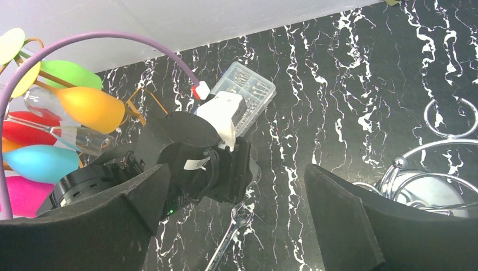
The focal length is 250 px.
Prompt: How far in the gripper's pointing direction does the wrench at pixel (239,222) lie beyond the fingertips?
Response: About 12.3 cm along the axis.

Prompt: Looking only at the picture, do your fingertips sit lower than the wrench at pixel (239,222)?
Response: No.

